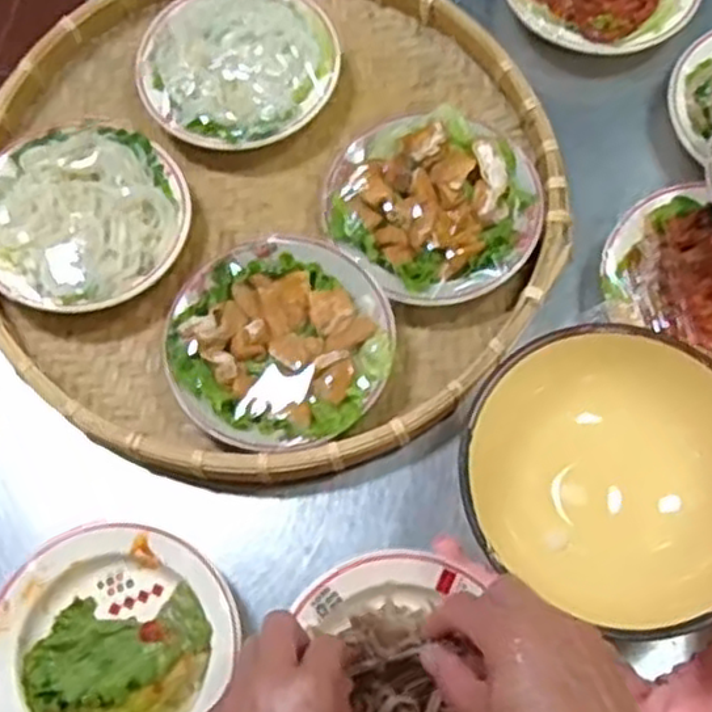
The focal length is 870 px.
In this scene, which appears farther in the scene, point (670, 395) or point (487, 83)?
point (487, 83)

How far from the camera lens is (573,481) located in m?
0.527

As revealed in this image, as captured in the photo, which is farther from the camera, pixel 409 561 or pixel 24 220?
pixel 24 220

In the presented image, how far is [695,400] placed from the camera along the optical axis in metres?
0.511

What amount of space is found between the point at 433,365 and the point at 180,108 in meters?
0.257

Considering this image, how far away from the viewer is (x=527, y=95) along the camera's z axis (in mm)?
622

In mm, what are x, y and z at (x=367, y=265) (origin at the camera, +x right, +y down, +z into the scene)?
(8, -60, 580)

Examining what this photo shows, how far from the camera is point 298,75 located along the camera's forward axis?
2.061ft

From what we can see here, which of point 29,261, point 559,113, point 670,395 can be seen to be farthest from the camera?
point 559,113

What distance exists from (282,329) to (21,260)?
0.595 ft

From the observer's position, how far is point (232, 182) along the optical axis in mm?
640

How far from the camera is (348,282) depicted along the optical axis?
1.910ft

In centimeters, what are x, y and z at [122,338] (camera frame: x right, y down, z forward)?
(-16.2, -1.2, 60.1)

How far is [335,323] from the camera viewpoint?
574 millimetres

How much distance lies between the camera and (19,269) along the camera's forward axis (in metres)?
0.577

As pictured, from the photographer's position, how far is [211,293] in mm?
582

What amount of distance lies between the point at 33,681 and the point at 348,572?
19.4cm

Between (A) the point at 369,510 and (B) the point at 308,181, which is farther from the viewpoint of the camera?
(B) the point at 308,181

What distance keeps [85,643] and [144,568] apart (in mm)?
54

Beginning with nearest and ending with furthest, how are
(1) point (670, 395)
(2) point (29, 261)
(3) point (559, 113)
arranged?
(1) point (670, 395), (2) point (29, 261), (3) point (559, 113)

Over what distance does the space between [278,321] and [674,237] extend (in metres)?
0.272

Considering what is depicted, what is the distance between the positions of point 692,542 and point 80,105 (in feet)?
1.677

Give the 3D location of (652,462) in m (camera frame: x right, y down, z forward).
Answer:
(0.176, 0.063, 0.521)
